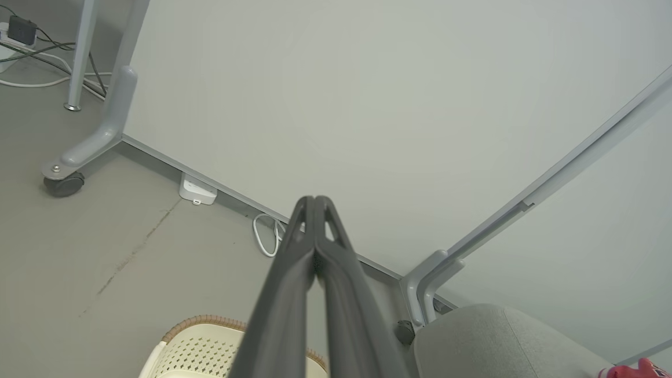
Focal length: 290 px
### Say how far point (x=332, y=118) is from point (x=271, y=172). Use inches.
Roughly 8.4 inches.

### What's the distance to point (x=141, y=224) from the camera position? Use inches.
Roughly 23.8 inches.

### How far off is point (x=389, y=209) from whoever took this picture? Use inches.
Roughly 31.2 inches.

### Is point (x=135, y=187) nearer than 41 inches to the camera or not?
Yes.

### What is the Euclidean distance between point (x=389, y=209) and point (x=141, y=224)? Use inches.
Roughly 24.1 inches.

